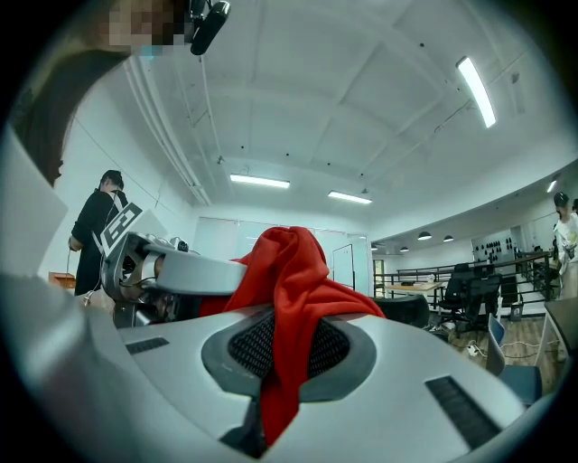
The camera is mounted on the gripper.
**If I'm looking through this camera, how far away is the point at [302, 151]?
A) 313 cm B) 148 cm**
A

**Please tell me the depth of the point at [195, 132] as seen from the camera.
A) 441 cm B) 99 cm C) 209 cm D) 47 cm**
C

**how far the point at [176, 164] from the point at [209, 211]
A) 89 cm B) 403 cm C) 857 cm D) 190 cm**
D

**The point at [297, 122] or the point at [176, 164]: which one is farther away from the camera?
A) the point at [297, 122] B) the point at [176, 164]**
A

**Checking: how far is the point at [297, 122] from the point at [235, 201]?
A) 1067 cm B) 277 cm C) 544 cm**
B

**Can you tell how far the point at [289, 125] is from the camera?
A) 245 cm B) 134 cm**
A

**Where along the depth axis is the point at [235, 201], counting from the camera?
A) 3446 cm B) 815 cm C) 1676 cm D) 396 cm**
D

